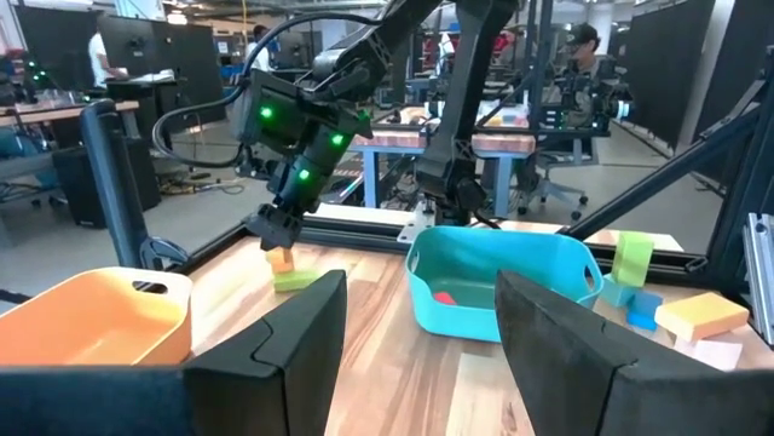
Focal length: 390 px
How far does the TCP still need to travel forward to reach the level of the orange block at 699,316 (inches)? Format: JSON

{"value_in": 6.2}

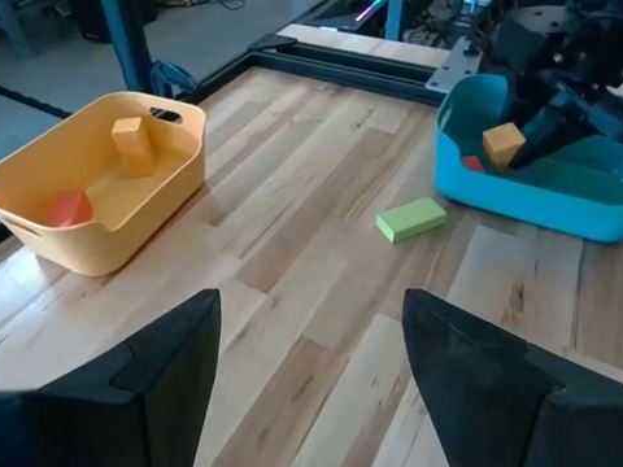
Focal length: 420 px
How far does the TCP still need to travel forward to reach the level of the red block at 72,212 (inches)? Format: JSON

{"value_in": 11.7}

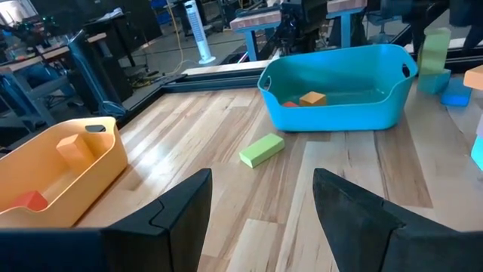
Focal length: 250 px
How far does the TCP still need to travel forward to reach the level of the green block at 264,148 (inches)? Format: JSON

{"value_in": 8.7}

